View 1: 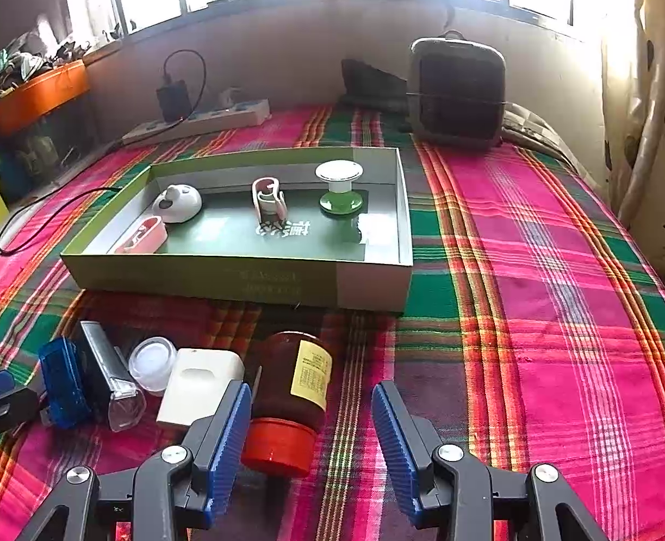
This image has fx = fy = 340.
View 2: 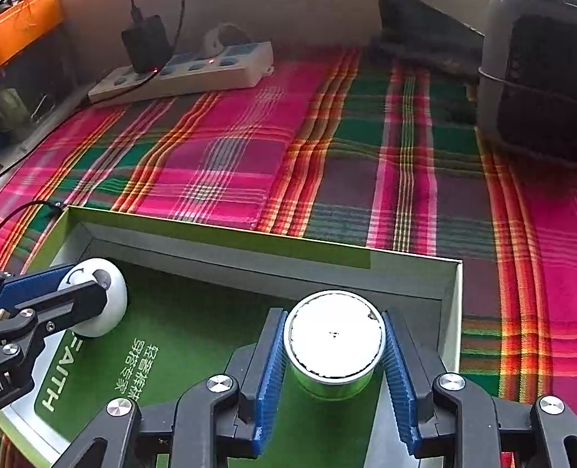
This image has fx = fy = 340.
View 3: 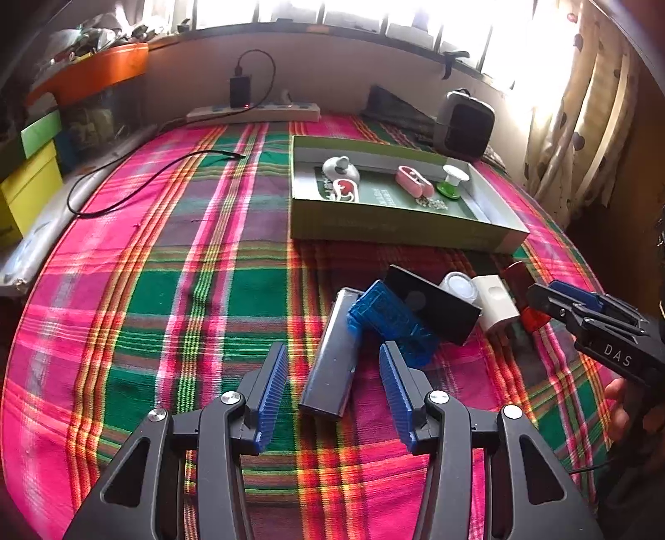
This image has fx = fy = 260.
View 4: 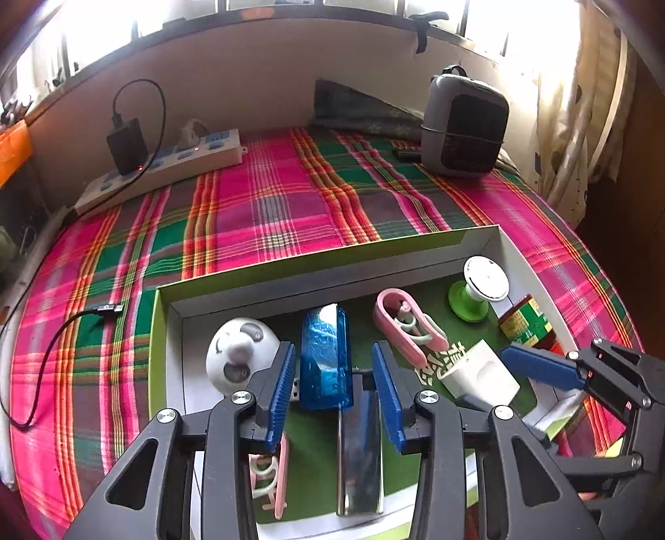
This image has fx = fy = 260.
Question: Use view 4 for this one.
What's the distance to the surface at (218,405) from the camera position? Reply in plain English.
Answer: Close to 2.8 inches.

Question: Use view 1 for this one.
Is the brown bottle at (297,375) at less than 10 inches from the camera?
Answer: Yes

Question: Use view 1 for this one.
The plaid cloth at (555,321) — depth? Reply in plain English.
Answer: I'd estimate 6.7 inches.

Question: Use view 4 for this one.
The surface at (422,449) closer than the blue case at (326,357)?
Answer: Yes

